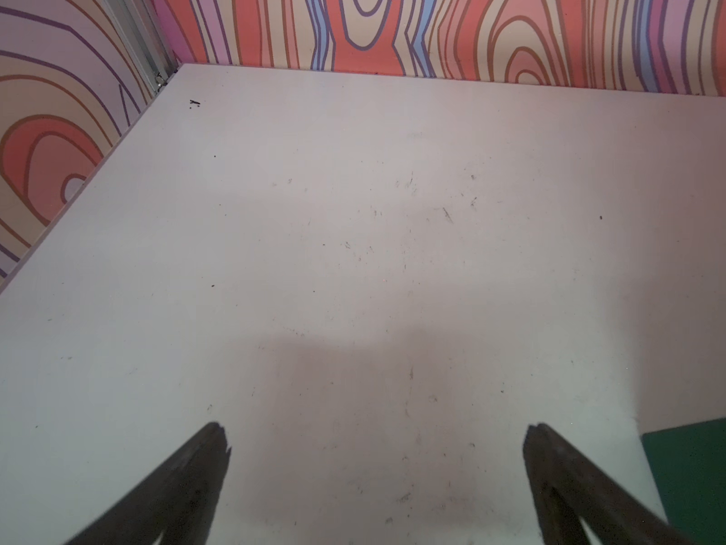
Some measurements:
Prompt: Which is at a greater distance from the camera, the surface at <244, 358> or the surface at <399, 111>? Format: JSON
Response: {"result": "surface at <399, 111>"}

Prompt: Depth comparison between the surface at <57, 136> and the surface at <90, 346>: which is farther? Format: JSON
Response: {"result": "surface at <57, 136>"}

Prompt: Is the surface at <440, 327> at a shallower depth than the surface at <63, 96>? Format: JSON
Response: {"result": true}

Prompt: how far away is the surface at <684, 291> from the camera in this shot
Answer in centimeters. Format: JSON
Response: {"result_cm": 21.3}

